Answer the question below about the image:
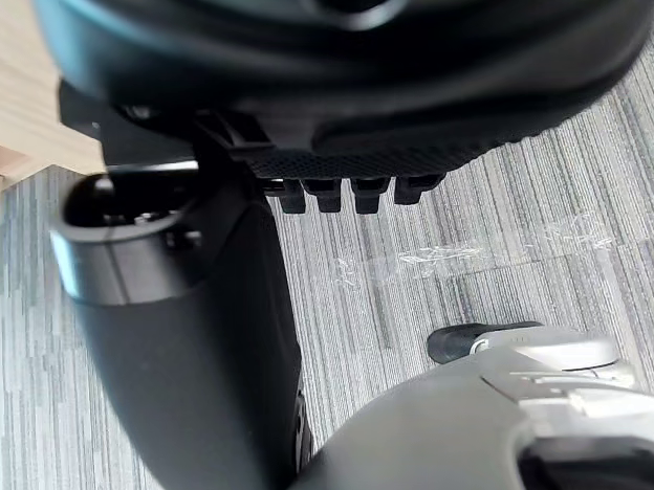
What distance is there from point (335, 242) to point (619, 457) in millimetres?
580

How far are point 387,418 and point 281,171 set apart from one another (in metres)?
0.068

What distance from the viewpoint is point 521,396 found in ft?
0.280

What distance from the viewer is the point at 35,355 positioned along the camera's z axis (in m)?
0.919

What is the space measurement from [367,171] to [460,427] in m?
0.064

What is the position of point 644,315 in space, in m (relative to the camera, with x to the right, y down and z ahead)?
(0.483, 0.108, 0.466)

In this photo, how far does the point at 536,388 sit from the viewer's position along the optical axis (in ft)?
0.301

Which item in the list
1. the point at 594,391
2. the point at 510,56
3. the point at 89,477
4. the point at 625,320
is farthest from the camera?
the point at 89,477

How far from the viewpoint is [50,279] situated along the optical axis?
3.067 feet

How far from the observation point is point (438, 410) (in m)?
0.080

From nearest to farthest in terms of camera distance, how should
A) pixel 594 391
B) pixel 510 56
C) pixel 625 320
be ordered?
pixel 510 56 → pixel 594 391 → pixel 625 320

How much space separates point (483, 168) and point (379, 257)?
245 mm

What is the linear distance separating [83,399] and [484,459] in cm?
108.3

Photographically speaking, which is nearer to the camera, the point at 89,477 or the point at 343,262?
the point at 343,262

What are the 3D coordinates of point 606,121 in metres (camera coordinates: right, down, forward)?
(0.456, -0.201, 0.510)

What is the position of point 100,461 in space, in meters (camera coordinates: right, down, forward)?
(-0.569, 0.544, 0.791)

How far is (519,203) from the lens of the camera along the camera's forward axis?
54.2 centimetres

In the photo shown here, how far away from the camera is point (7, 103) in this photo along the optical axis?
32.7 cm

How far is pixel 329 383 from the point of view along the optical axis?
62.7 cm

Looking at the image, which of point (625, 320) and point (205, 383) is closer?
point (205, 383)

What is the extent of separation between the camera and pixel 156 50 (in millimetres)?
43

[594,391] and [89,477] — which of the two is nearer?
[594,391]

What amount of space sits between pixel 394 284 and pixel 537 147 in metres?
0.341
